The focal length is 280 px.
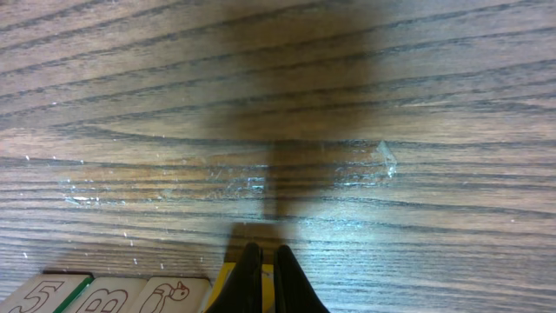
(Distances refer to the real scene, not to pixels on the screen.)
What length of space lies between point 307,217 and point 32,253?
0.135 m

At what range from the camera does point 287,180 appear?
100 mm

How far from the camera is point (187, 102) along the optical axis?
93 millimetres

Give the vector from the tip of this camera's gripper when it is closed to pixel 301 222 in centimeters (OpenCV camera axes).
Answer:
(1.0, -1.0, 1.2)

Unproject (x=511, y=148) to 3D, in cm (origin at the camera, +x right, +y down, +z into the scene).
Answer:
(7.2, -0.2, 8.5)

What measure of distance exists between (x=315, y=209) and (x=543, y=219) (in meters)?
0.075

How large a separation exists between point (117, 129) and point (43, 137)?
0.033 m

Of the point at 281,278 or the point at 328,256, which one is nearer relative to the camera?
the point at 281,278

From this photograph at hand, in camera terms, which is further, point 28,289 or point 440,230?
point 28,289

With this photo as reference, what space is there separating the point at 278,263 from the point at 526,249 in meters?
0.089

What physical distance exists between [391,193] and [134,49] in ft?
0.318

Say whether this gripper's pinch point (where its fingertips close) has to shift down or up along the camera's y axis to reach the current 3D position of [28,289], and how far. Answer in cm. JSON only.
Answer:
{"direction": "down", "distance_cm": 2.7}

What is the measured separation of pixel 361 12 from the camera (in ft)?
0.250

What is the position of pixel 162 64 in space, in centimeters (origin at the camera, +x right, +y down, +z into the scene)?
(-3.6, -2.9, 9.0)

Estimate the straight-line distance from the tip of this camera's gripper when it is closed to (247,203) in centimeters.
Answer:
2.3

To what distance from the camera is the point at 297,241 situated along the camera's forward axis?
0.110 m

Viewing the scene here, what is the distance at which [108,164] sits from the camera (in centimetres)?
10.8

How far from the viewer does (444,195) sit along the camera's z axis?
0.094 m

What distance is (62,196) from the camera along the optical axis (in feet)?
0.387

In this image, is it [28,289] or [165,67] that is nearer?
[165,67]

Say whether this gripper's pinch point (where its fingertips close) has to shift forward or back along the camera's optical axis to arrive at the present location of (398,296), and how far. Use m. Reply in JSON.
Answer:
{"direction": "forward", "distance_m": 0.020}

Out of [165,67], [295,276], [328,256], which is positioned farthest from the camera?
[328,256]

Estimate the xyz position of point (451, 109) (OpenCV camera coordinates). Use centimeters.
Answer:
(5.2, -1.4, 8.3)

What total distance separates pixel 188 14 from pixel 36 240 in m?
0.129

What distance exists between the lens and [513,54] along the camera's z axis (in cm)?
7.5

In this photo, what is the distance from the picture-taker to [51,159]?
11.1 cm

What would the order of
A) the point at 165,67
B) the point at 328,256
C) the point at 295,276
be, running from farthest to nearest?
the point at 328,256
the point at 165,67
the point at 295,276
